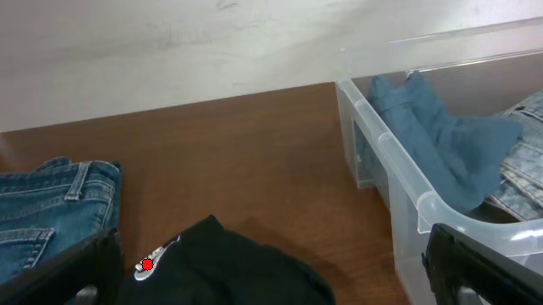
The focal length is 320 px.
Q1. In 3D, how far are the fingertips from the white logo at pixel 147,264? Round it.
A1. ~18 centimeters

